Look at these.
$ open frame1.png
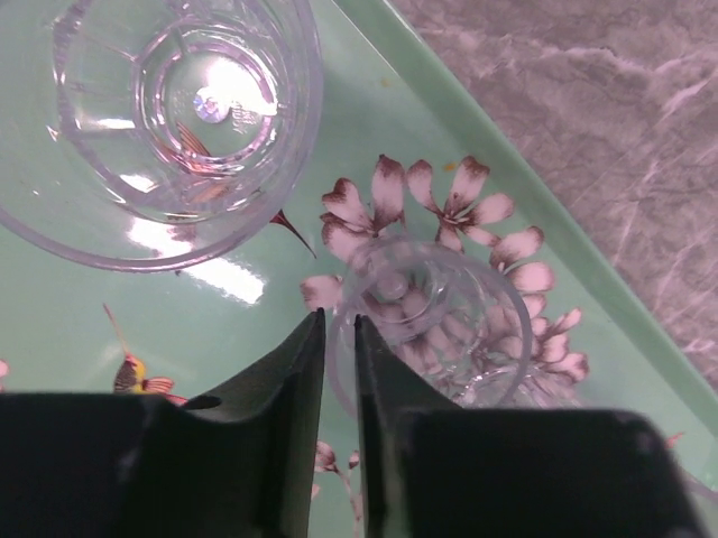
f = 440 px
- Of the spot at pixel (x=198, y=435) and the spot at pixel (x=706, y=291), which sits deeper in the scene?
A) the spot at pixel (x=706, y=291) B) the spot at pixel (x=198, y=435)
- A
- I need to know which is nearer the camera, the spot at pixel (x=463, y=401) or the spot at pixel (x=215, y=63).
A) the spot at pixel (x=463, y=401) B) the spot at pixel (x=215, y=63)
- B
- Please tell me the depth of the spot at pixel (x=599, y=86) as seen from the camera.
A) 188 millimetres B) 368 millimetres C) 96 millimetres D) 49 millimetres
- A
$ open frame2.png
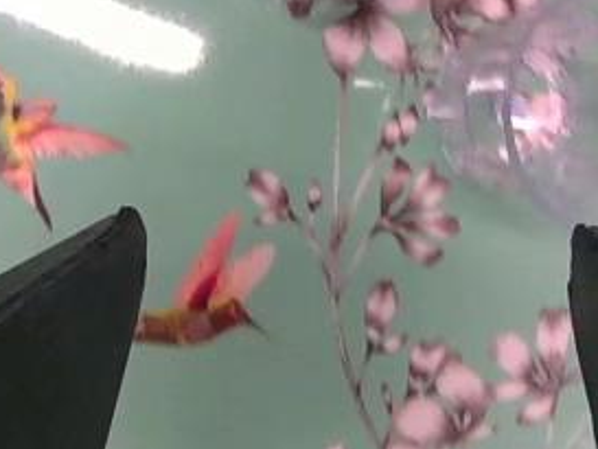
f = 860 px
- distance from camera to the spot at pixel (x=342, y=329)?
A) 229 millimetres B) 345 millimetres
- B
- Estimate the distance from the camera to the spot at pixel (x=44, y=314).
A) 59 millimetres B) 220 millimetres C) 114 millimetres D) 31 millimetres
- C
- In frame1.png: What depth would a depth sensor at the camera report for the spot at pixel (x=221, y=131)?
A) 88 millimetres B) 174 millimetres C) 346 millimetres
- B
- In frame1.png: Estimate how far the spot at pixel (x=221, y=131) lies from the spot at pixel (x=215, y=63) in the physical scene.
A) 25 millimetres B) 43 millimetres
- A
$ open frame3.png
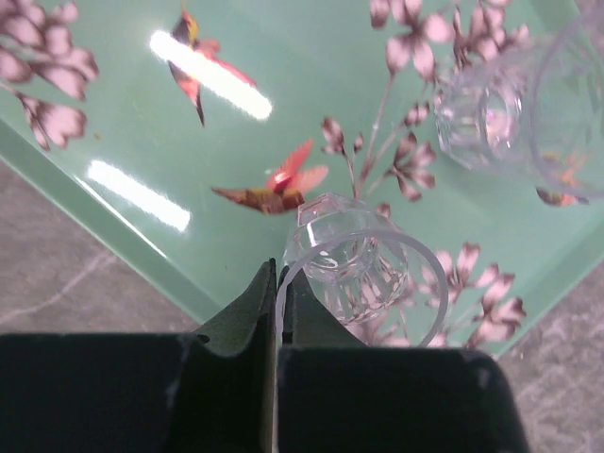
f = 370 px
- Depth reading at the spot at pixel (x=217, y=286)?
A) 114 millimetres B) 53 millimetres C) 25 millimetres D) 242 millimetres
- D
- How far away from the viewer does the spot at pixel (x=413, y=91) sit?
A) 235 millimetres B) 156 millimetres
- A
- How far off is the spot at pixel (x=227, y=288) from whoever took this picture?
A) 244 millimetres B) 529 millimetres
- A
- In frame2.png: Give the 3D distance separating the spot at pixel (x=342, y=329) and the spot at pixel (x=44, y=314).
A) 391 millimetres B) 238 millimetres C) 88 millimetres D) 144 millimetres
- B
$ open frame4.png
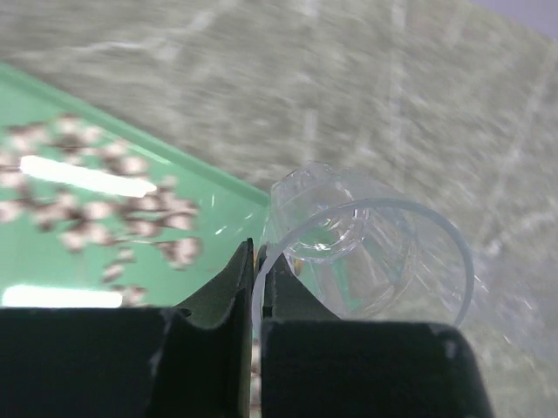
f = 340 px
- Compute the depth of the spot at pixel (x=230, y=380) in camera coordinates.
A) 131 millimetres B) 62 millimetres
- B
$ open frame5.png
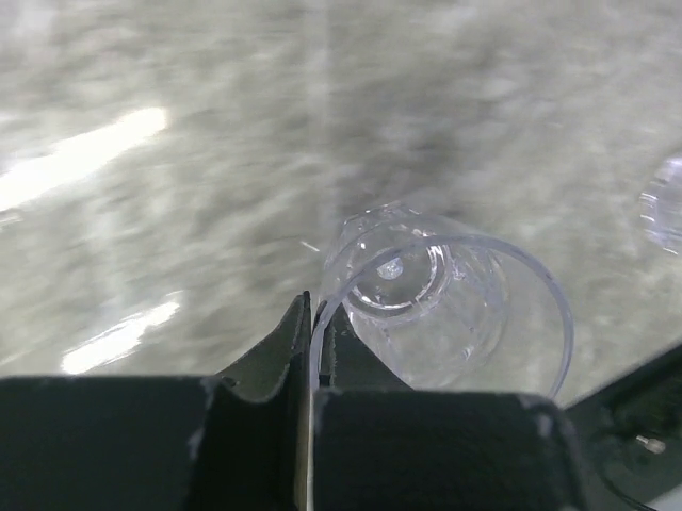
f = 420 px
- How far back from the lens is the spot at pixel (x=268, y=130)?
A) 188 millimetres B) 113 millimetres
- A
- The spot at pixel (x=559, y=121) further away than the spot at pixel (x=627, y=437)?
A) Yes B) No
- B
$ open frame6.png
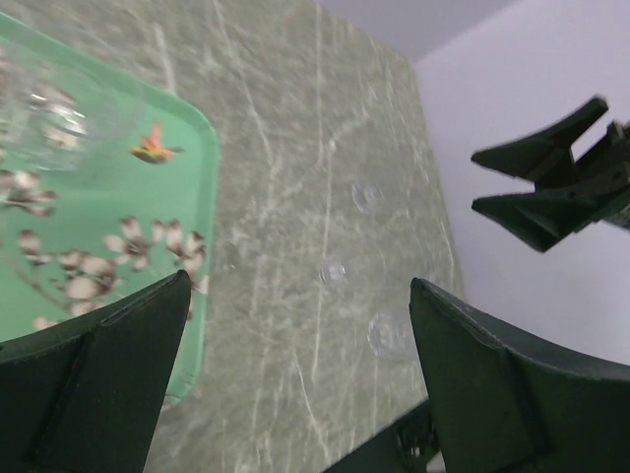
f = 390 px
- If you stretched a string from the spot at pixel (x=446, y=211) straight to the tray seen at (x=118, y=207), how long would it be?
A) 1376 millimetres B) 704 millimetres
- B
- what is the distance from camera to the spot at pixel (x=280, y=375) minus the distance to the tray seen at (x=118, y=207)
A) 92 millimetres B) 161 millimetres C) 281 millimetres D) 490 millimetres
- A
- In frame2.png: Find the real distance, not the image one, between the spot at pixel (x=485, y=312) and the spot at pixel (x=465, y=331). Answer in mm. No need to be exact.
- 12 millimetres.
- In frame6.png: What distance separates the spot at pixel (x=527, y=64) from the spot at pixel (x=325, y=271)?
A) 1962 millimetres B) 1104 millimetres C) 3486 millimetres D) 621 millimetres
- D
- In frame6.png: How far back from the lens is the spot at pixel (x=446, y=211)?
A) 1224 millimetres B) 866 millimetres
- B
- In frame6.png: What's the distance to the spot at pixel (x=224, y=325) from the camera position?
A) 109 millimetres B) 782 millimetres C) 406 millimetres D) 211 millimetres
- C
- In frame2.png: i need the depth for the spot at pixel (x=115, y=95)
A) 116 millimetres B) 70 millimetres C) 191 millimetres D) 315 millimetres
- D
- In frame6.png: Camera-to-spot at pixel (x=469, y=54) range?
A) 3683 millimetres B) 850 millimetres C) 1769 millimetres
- B
